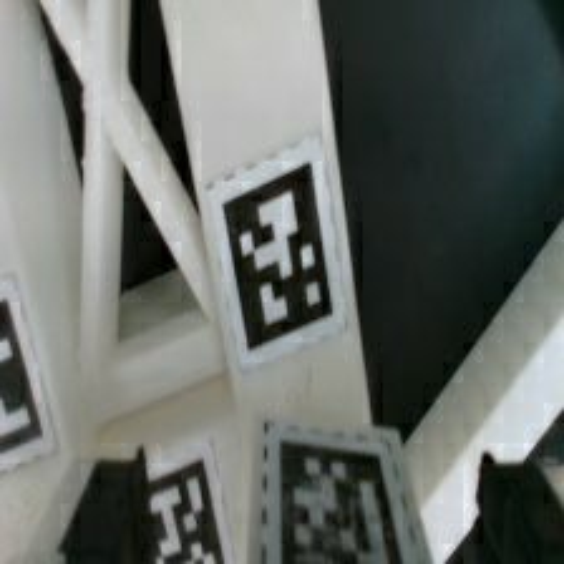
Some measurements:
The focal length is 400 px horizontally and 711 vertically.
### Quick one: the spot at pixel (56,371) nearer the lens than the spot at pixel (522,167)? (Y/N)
Y.

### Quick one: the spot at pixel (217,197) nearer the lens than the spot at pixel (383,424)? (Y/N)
Y.

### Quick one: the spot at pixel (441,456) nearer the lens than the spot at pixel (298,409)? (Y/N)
N.

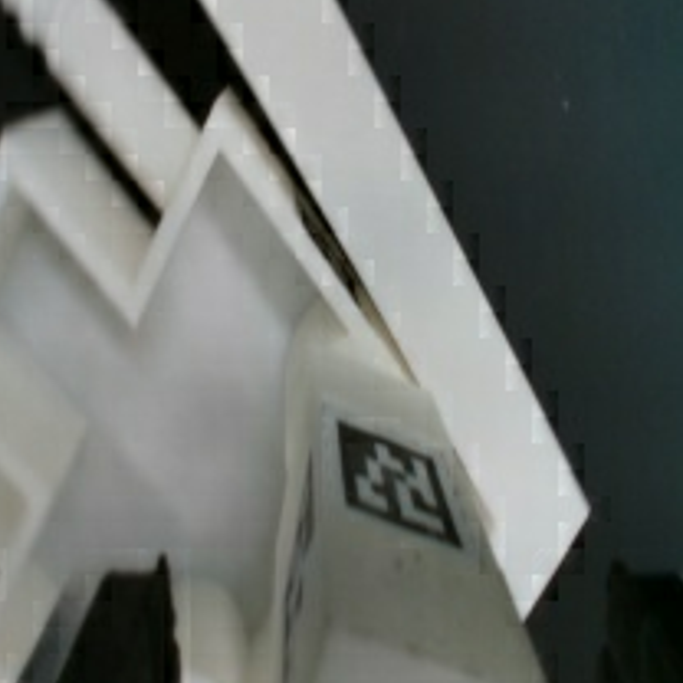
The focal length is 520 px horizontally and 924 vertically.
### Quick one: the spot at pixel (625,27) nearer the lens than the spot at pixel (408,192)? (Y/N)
N.

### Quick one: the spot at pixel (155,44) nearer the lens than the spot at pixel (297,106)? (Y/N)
N.

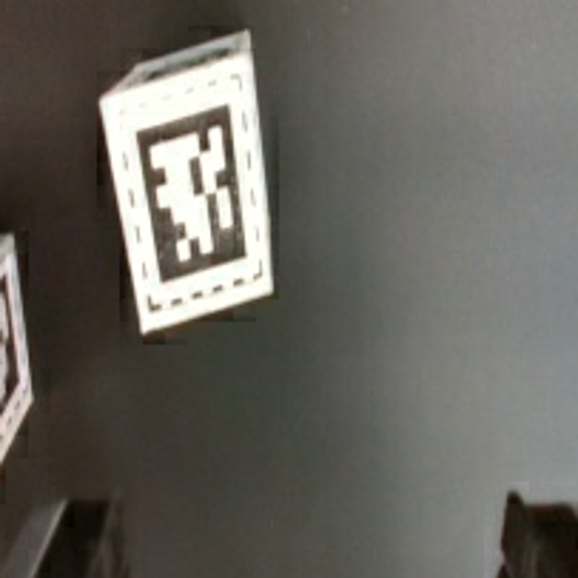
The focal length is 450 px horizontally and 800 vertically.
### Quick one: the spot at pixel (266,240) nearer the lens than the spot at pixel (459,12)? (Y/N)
Y.

